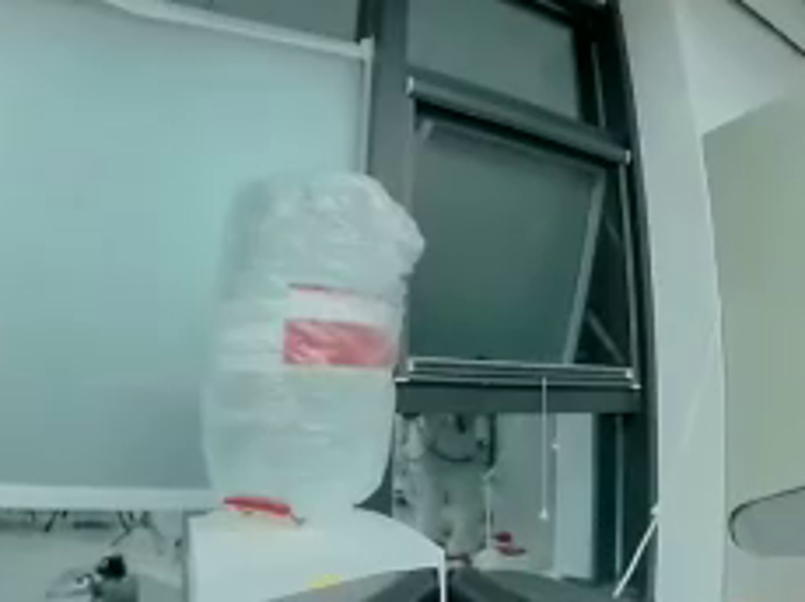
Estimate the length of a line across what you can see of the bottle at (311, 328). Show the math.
Actual size ≈ 46.7 cm
Edge pixels: (284, 509), (335, 177)
Size in pixels = √((335 − 284)² + (509 − 177)²) = 336 px
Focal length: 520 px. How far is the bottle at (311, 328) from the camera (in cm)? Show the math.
Depth = focal length × actual size ÷ size in pixels = 520 × 46.7 ÷ 336 = 72.3 cm
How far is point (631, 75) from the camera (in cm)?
188.3
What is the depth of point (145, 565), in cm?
112.4
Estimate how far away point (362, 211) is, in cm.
73.0
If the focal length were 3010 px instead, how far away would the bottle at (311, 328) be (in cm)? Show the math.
Depth = focal length × actual size ÷ size in pixels = 3010 × 46.7 ÷ 336 = 418.4 cm
